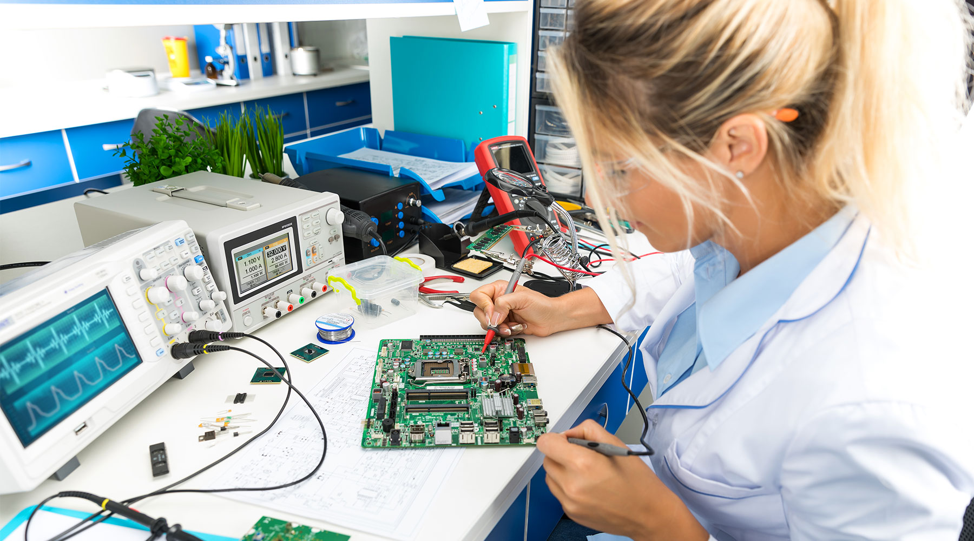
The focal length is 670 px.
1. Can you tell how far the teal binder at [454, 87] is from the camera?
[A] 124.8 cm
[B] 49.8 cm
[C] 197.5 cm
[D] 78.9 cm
A
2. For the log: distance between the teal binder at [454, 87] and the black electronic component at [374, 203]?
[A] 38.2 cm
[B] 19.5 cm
A
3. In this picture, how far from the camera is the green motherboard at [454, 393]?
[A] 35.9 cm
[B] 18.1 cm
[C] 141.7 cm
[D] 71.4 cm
D
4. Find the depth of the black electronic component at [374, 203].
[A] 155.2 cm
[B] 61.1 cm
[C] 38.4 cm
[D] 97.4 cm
D
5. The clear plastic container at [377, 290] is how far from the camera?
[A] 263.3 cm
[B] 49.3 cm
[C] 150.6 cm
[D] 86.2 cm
D
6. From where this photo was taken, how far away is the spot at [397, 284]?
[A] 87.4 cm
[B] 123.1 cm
A
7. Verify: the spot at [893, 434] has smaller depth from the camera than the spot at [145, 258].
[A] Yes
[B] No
A
